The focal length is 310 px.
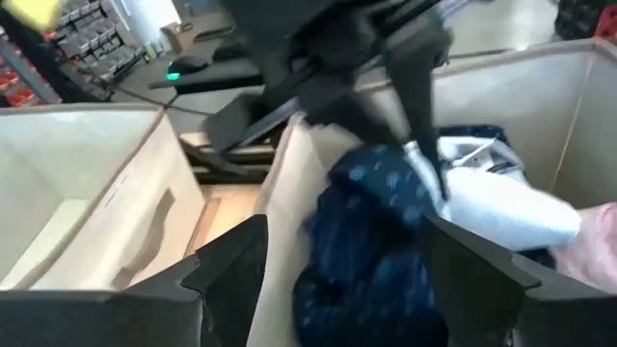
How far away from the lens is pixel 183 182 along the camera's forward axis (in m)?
0.484

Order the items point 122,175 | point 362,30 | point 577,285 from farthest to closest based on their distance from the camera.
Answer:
point 122,175, point 362,30, point 577,285

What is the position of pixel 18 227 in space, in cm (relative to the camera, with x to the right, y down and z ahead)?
(-47.7, 8.8, 50.6)

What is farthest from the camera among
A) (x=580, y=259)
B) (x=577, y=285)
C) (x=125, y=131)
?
(x=125, y=131)

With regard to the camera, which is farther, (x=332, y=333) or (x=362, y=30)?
(x=332, y=333)

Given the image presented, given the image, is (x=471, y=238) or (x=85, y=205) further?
(x=85, y=205)

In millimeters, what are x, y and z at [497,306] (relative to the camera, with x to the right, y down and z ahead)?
(40, 28, 67)

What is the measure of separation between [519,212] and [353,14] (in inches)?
6.27

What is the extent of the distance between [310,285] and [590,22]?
8.383ft

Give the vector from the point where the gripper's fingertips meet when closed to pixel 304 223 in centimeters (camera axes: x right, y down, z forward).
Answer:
(-1.7, 3.1, 21.3)

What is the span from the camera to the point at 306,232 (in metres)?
0.320

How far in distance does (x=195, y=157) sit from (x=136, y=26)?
3921 millimetres

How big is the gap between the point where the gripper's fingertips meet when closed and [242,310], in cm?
4.3

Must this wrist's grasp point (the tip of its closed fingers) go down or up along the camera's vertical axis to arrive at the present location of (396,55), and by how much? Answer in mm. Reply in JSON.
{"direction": "up", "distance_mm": 73}

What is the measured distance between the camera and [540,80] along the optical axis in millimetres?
295

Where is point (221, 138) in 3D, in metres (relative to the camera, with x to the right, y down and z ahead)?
(-0.048, -0.019, 0.168)

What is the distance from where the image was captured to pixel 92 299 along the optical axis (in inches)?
1.42

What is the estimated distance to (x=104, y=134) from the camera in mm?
475

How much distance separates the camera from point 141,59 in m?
3.663

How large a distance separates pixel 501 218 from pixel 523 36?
2718 millimetres

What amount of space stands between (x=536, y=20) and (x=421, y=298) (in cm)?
302.9

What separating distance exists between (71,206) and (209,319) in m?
0.664

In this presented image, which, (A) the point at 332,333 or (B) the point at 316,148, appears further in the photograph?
(B) the point at 316,148

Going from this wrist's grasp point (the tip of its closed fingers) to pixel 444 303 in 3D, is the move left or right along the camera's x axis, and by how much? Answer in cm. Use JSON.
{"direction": "right", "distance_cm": 2.7}

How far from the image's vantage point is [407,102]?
0.148 metres

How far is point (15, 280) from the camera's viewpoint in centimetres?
48.2

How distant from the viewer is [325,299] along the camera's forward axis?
0.860 feet
